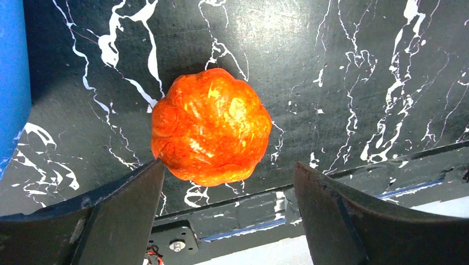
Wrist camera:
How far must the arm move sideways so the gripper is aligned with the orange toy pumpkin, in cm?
0.8 cm to the left

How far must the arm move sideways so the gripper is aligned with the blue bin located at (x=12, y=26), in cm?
10.3 cm to the left

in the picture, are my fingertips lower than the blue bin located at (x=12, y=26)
yes

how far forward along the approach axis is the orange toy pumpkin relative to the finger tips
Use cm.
~1.3 cm

